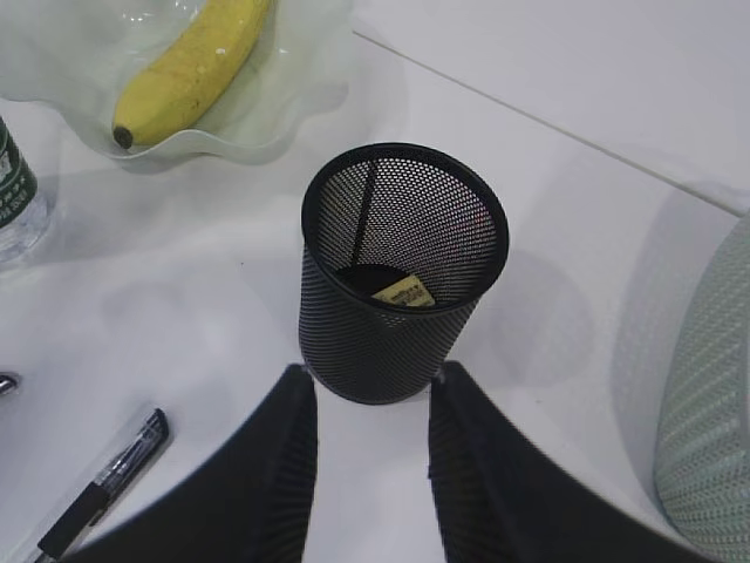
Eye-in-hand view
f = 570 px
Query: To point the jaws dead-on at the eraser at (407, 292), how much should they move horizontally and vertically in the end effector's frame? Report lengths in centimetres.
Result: Right: 2.2 centimetres / down: 7.0 centimetres
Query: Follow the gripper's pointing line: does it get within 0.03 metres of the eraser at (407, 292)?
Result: No
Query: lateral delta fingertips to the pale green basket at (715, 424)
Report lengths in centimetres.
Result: Right: 13.8 centimetres
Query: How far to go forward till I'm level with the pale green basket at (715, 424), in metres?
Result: Around 0.080 metres
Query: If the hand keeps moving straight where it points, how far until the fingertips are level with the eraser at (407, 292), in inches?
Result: Around 6.8 inches
